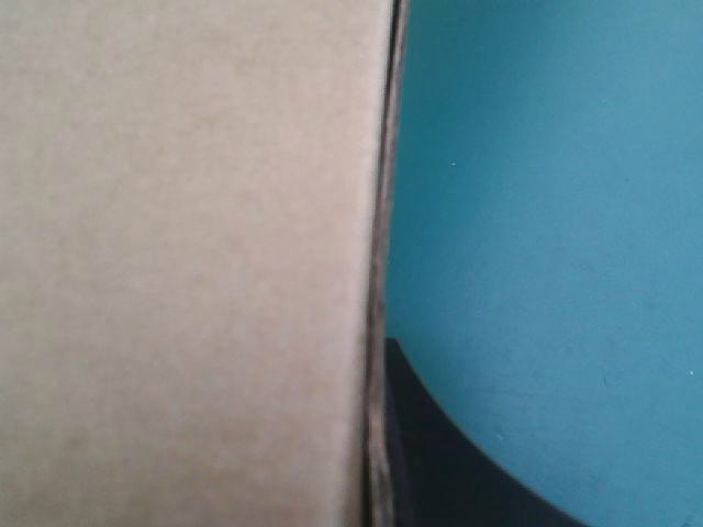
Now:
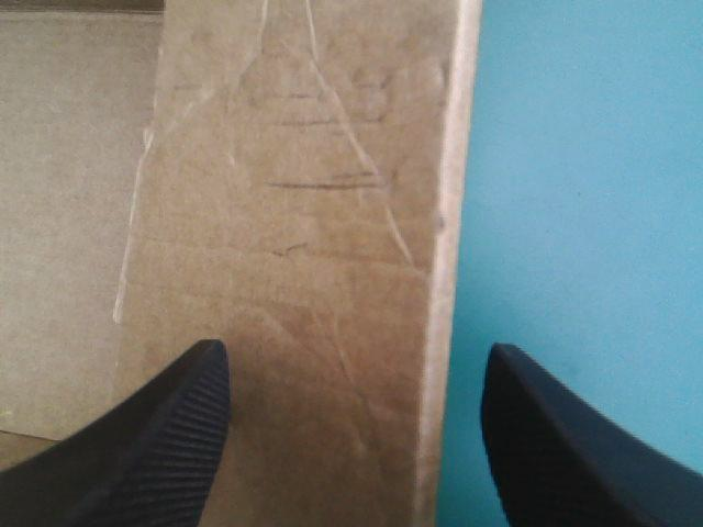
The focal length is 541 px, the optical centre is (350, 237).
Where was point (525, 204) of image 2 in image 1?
[582, 163]
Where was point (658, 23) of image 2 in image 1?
[659, 38]
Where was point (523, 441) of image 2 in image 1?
on the gripper
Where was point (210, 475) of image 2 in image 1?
on the gripper
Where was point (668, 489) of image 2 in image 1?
on the gripper
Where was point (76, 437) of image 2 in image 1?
on the gripper
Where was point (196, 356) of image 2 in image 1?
on the gripper
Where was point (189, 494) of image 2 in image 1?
on the gripper
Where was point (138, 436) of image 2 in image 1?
on the gripper
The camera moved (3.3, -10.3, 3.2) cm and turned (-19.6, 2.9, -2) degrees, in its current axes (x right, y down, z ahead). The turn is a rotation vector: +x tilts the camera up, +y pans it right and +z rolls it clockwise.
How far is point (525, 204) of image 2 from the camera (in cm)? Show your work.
In image 1: (582, 163)
Lens distortion: small
With the camera's turn undone = (582, 163) rotated by (19.6, -2.9, 2) degrees = (580, -30)
Parallax in y = -30 − 204 = -234 px
Pixels from centre = -30 − 237 = -267 px
Depth = (focal length × move down − pixels from centre × move ahead) / parallax = (541 × (-10.3) − (-267) × 3.2) / (-234) = (-5572.3 − (-854.4)) / (-234) = -4717.9 / (-234) = 20.2 cm
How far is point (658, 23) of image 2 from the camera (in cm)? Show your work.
In image 1: (659, 38)
Lens distortion: small
With the camera's turn undone = (659, 38) rotated by (19.6, -2.9, 2) degrees = (695, -188)
Parallax in y = -188 − 23 = -211 px
Pixels from centre = -188 − 237 = -425 px
Depth = (focal length × move down − pixels from centre × move ahead) / parallax = (541 × (-10.3) − (-425) × 3.2) / (-211) = (-5572.3 − (-1360)) / (-211) = -4212.3 / (-211) = 20.0 cm
